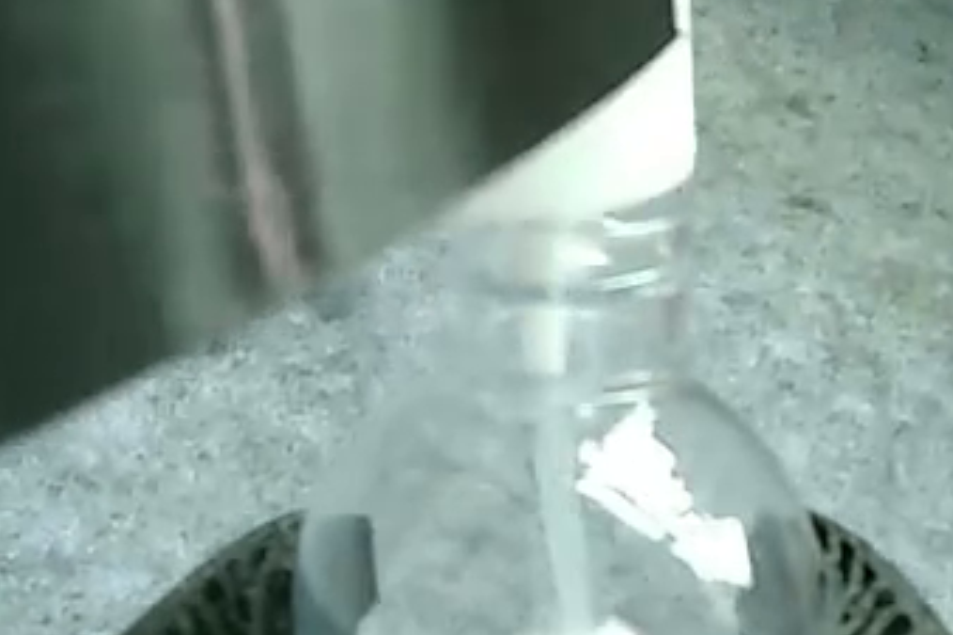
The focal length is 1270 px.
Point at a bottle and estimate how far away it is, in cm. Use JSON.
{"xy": [565, 605], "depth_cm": 8.7}
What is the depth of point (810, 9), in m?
0.302
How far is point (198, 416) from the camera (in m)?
0.215
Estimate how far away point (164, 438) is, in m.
0.212
